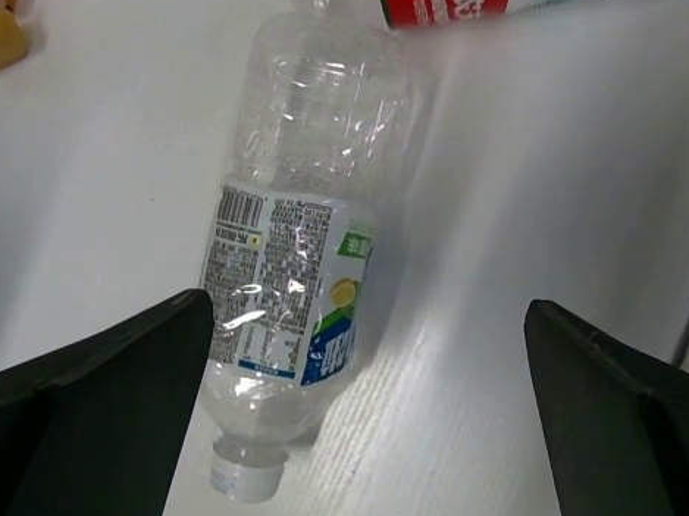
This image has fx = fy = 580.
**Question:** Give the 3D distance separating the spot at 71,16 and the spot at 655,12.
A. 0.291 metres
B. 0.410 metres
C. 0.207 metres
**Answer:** A

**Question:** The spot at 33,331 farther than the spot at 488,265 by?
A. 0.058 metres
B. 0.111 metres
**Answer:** A

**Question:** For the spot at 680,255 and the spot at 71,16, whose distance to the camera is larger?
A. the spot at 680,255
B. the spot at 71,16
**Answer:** B

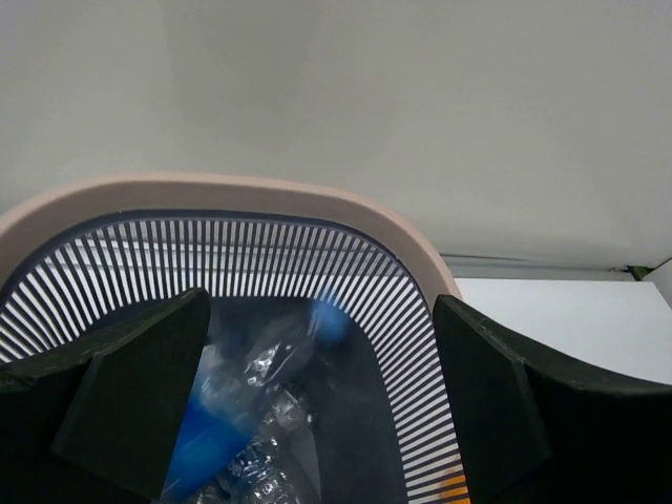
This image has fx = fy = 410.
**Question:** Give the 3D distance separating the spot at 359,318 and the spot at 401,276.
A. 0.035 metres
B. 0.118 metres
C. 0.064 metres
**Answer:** C

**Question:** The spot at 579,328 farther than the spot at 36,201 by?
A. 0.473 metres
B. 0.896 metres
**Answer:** A

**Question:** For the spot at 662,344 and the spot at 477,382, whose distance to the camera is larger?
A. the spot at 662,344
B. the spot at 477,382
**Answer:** A

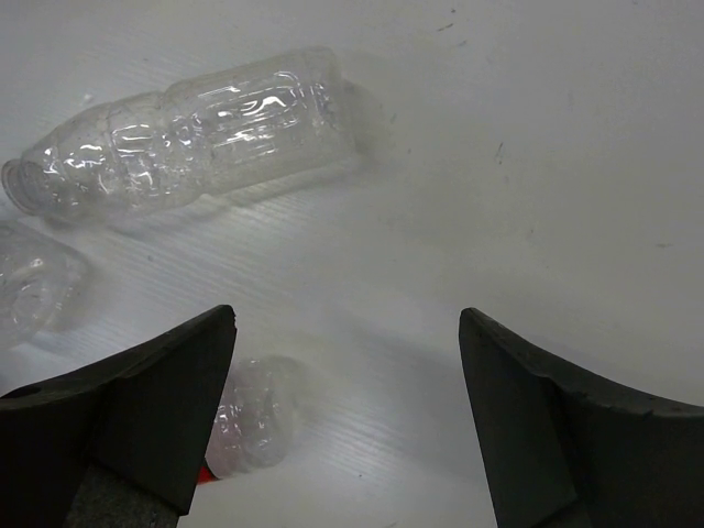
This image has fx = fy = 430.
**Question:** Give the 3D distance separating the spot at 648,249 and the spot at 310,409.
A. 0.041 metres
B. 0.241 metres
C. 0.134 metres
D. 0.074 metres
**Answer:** B

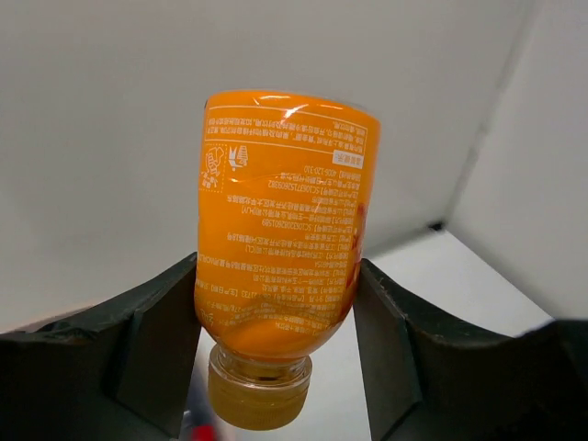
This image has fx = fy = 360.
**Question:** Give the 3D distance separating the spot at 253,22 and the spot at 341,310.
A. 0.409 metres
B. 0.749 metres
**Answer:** A

